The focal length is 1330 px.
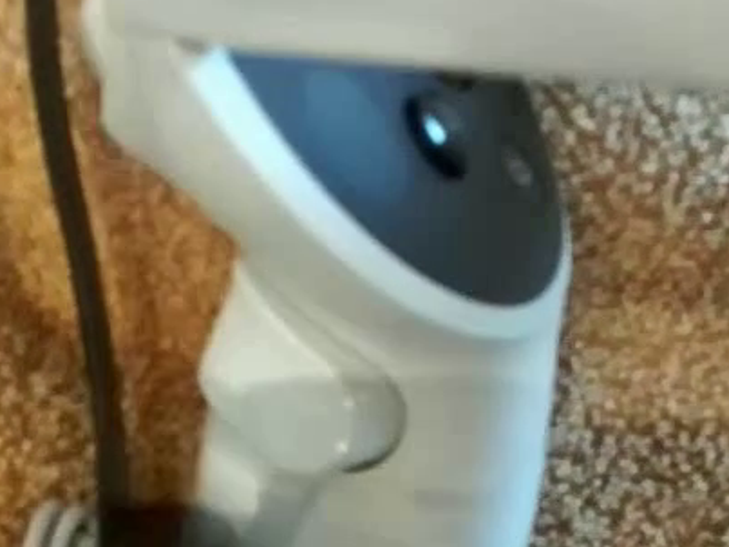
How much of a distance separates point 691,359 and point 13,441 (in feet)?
0.31

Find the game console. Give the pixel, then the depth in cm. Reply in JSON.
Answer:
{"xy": [415, 232], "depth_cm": 13.5}

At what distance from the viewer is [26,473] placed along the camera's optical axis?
0.514 ft

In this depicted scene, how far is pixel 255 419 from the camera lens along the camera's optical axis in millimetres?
144

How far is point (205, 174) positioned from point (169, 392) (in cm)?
5.3

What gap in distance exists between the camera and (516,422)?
14.7 cm

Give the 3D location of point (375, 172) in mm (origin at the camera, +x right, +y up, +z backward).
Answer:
(1, 10, -133)

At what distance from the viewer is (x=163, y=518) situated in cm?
14.8

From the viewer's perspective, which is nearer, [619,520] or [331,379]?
[331,379]

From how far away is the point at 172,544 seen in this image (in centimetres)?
14.3

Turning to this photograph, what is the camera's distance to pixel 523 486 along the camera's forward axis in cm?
15.1

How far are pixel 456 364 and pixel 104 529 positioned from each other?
5.1 cm

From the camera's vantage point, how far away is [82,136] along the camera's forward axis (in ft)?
0.56

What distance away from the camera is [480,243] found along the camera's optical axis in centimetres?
14.1

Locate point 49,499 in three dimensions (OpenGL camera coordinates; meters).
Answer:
(-0.039, -0.028, -0.158)
